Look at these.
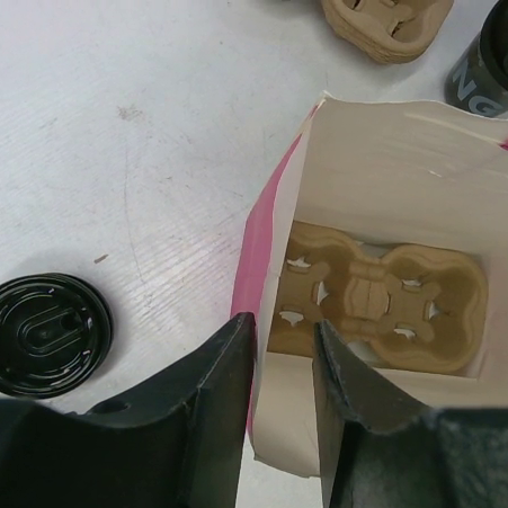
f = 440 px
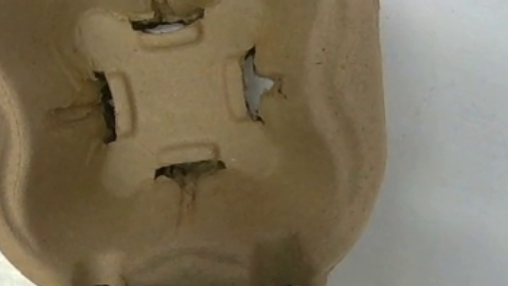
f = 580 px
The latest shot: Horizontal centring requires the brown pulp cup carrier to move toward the right.
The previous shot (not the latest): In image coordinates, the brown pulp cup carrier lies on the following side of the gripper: right.
